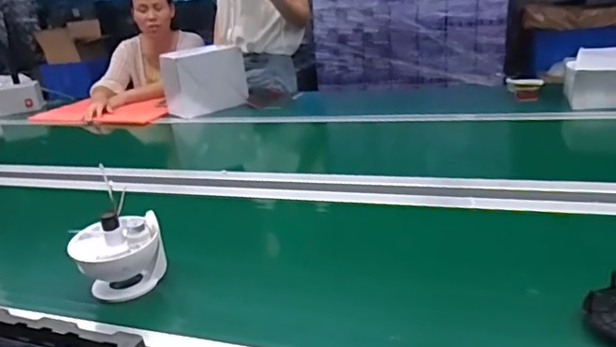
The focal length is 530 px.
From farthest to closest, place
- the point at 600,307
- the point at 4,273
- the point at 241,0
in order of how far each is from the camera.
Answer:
the point at 241,0
the point at 4,273
the point at 600,307

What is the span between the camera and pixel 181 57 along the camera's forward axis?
5.251 ft

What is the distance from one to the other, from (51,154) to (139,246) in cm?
150.3

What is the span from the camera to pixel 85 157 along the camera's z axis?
82.85 inches

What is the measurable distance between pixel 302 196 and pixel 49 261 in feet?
2.822

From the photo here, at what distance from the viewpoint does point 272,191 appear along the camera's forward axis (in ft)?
3.475

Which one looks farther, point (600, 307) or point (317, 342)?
point (317, 342)

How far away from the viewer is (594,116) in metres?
1.348

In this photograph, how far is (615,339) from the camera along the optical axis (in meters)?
0.547

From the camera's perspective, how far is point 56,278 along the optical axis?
1.479 m

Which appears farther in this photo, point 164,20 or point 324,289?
point 164,20

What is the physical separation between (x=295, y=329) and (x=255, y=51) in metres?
1.102

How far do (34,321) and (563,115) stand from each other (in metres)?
1.273

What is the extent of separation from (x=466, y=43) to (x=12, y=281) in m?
2.337

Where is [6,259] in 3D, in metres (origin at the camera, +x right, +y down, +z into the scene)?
(-0.831, 0.236, 1.461)

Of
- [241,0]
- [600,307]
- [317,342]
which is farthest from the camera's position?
[241,0]

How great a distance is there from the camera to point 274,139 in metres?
1.976

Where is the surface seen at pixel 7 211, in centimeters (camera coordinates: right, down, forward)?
(-83.0, 10.5, 146.8)

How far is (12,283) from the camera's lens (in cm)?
146.1

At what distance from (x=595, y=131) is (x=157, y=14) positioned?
5.134ft

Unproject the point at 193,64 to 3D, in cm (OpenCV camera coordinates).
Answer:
(-35.7, -33.9, 165.1)

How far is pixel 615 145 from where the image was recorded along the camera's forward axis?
1.383 metres

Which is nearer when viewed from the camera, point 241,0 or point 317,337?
point 317,337
